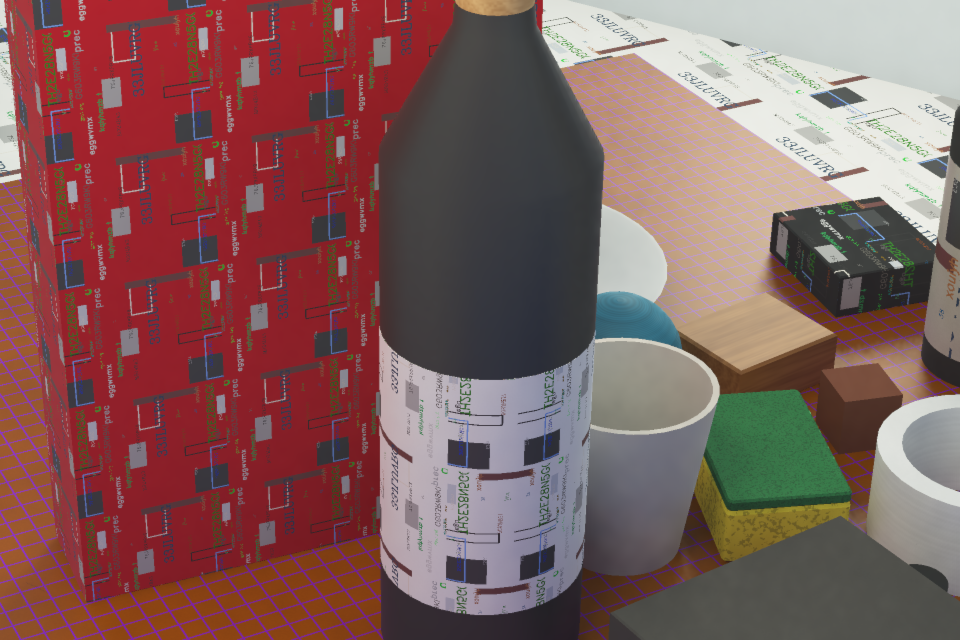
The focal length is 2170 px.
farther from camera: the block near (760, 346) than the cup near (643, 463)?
yes
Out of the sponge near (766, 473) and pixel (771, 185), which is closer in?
the sponge near (766, 473)
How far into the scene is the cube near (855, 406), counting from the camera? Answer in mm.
about 1073mm
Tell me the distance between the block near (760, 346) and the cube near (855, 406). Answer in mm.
about 69mm
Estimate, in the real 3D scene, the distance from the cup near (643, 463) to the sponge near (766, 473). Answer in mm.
about 82mm
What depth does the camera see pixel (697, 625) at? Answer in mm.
about 892mm
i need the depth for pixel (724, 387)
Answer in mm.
about 1112mm
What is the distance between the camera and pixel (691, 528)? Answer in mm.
about 1029mm
